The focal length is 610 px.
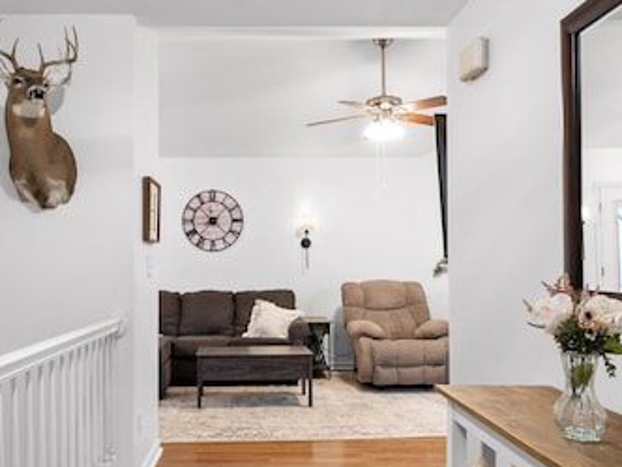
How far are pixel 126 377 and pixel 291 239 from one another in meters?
4.33

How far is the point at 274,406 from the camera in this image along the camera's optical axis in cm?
504

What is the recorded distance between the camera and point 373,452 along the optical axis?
3.82 metres

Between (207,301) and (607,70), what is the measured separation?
513 centimetres

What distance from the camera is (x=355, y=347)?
241 inches

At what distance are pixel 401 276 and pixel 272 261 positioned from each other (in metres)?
1.54

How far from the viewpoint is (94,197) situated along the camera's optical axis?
300 centimetres

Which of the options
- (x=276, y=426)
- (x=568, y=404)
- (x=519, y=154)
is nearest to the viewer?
(x=568, y=404)

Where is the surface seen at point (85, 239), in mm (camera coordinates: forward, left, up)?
(2986, 1159, -29)

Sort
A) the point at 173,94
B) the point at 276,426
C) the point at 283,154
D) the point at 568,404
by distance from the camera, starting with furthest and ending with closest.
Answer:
the point at 283,154 → the point at 173,94 → the point at 276,426 → the point at 568,404

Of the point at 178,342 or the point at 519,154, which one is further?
the point at 178,342

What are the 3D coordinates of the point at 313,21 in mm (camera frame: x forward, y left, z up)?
(3254, 1, 1094)

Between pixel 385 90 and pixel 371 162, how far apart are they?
6.22 ft

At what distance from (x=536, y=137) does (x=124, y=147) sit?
1.91 meters

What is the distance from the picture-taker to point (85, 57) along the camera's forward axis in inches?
120

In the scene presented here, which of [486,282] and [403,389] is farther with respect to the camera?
[403,389]

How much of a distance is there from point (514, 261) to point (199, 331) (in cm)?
435

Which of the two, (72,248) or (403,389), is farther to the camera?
(403,389)

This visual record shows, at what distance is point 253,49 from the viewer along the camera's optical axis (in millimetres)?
4914

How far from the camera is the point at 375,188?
24.2 feet

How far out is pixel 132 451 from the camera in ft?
9.64

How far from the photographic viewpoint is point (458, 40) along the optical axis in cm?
326

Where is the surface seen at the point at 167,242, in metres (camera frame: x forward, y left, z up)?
(7.00, 1.71, -0.12)
